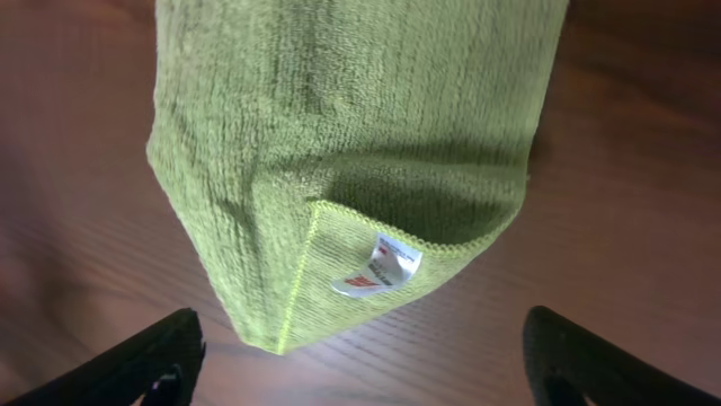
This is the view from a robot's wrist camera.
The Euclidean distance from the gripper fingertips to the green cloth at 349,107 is 11.0 cm.
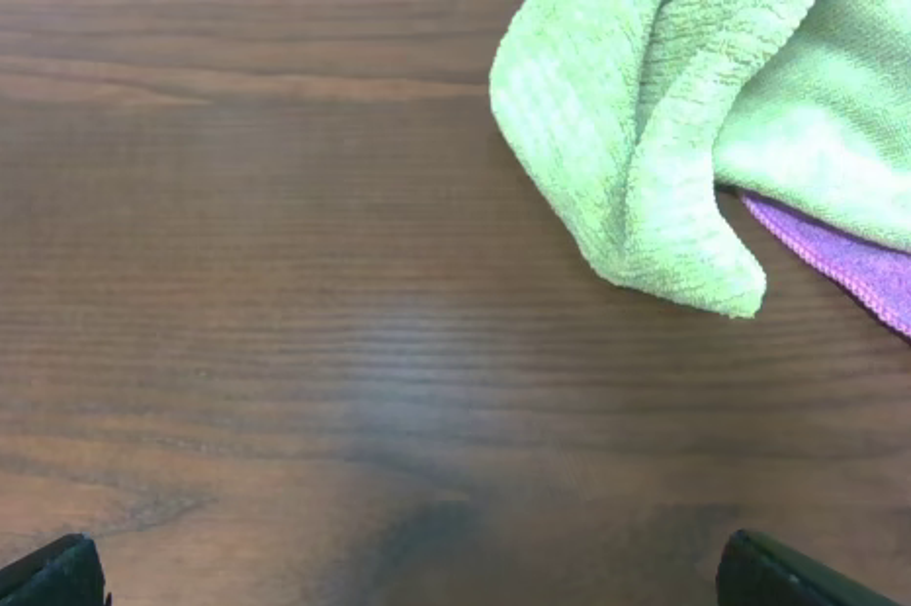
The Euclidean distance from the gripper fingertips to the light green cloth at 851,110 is 23.9 cm.
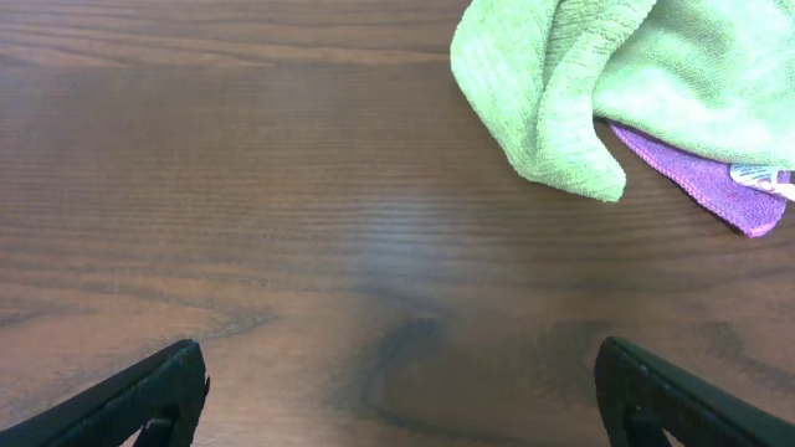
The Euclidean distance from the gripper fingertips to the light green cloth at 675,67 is 23.8 cm.
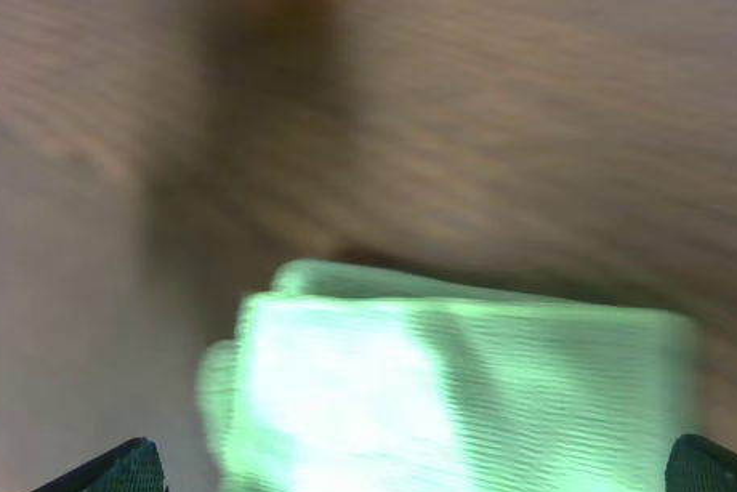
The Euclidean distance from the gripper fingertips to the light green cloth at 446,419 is 6.3 cm.
